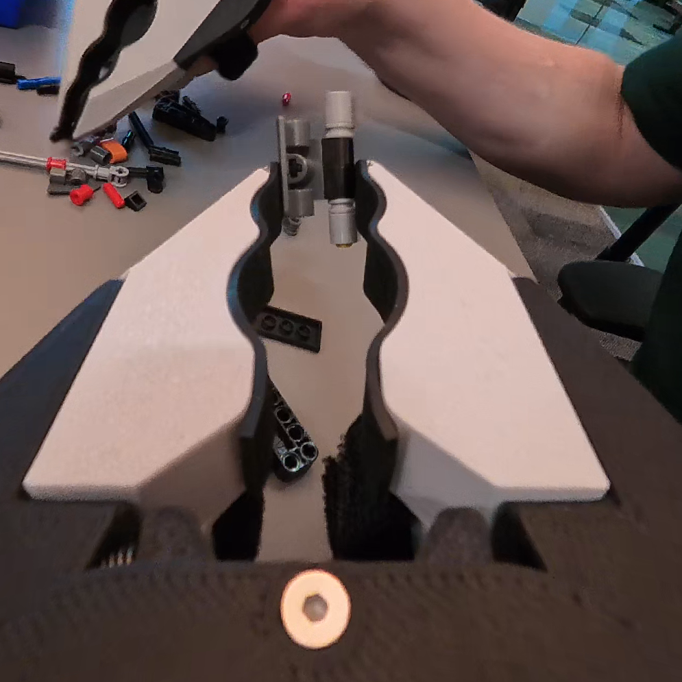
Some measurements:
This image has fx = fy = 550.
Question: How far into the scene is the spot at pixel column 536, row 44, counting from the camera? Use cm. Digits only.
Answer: 33.8

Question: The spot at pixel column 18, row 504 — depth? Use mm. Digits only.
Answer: 65

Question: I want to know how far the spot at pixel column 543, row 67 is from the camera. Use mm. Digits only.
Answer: 340

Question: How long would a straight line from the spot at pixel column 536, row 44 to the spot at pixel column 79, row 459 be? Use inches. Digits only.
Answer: 14.9

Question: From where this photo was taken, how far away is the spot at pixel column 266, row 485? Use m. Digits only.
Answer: 0.206

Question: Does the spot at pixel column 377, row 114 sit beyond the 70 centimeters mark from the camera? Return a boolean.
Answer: false

